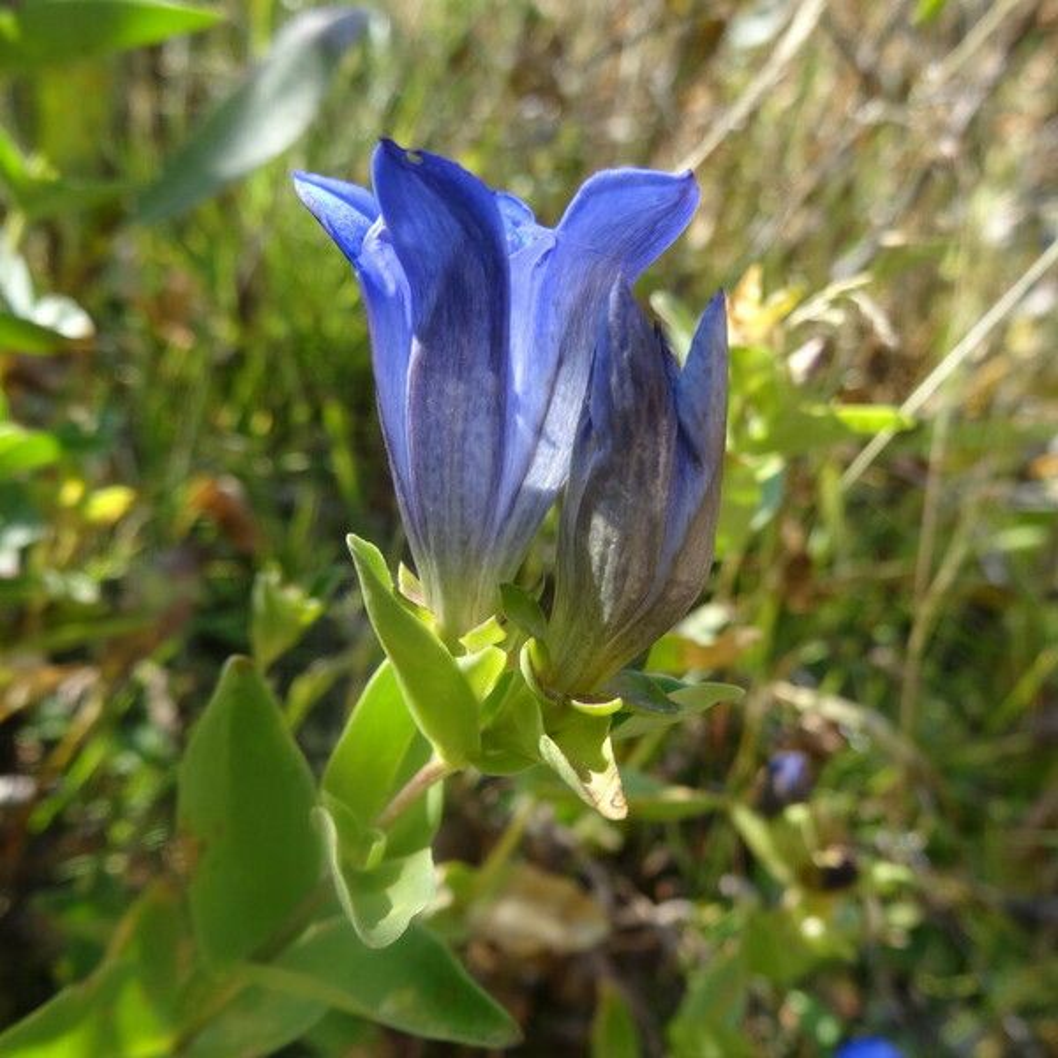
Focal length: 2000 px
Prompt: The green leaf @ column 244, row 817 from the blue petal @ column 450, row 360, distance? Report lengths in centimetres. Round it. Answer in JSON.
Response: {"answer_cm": 6}

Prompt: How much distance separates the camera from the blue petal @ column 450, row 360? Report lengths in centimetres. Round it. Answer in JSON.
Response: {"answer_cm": 15}

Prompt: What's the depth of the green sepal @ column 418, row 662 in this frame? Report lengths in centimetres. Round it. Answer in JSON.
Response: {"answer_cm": 15}

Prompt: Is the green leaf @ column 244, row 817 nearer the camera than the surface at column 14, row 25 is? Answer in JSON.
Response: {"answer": true}

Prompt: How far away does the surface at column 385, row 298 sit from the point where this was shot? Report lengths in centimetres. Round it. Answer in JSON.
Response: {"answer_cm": 15}

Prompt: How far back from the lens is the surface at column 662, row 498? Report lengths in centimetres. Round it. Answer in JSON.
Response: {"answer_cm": 14}

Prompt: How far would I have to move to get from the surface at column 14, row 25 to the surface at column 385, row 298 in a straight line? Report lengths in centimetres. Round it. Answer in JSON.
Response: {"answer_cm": 11}

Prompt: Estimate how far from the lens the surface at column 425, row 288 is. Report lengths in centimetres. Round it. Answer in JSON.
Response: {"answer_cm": 14}

